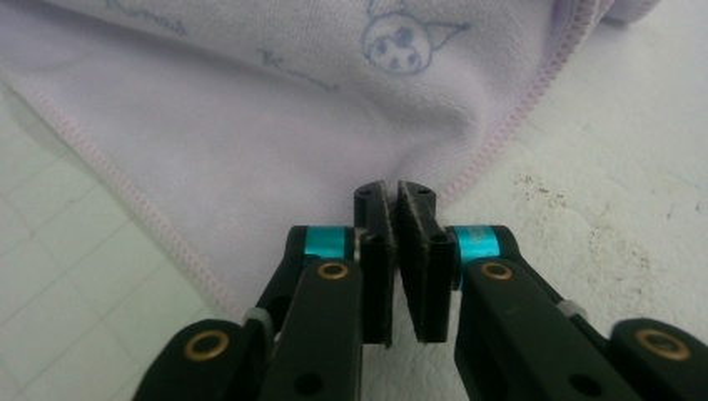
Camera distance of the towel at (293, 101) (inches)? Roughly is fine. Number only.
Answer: 5
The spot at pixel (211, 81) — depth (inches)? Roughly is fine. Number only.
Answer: 5
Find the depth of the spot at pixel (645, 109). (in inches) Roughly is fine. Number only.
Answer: 5
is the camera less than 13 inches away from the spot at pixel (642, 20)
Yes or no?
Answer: Yes
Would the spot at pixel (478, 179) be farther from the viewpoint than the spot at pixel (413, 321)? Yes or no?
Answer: Yes
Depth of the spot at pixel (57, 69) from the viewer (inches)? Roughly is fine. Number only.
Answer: 5
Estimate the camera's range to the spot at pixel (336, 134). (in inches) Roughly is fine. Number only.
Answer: 4
